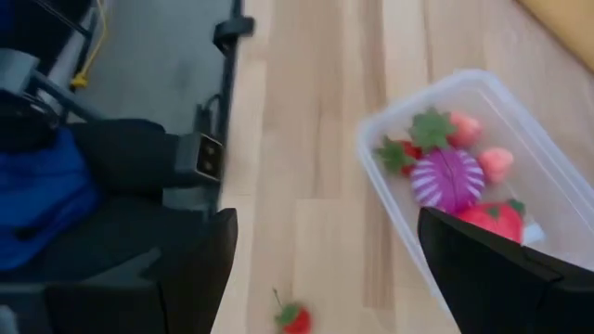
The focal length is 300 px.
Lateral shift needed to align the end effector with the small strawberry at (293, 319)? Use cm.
left 1.5

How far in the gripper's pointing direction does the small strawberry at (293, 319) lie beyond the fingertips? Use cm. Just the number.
10.0

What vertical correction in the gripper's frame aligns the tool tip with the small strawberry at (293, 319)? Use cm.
down 15.6

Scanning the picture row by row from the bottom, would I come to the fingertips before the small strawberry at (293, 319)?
no

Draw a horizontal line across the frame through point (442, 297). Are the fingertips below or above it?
above

